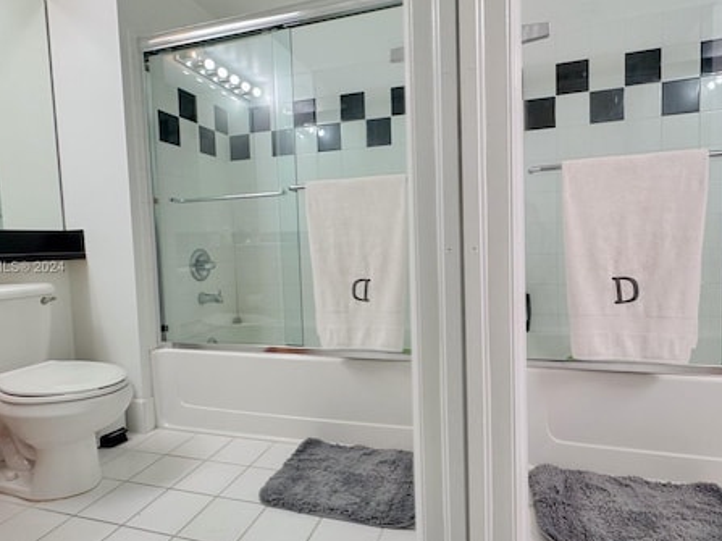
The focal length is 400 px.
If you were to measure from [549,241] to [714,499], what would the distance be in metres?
0.97

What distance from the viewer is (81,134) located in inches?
64.7

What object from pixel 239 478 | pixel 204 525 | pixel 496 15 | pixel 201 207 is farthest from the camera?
pixel 201 207

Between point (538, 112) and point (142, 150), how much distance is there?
1.70 metres

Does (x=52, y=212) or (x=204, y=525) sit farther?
(x=52, y=212)

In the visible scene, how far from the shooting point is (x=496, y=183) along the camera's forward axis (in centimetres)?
41

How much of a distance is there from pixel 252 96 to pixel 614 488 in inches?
82.4

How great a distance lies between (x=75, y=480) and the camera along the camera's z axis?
127 cm

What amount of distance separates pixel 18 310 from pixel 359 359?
116 centimetres

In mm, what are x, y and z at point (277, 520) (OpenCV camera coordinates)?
(-229, 689, 1109)

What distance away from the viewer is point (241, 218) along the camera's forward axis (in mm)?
1945

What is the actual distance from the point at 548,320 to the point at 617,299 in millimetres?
385

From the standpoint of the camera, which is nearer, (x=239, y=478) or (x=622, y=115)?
(x=239, y=478)

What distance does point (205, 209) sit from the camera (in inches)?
75.6

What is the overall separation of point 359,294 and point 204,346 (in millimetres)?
743

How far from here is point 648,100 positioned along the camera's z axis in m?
1.62

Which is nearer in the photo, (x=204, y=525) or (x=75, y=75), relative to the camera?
(x=204, y=525)

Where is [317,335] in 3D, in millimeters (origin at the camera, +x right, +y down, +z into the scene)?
(-163, 246, 1524)

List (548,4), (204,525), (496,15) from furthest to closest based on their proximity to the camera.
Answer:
1. (548,4)
2. (204,525)
3. (496,15)

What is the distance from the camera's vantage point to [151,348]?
1.69 metres

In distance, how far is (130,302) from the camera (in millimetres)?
1627

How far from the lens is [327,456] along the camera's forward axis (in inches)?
55.3

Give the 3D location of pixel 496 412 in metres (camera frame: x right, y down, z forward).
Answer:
(0.15, 0.16, 0.44)
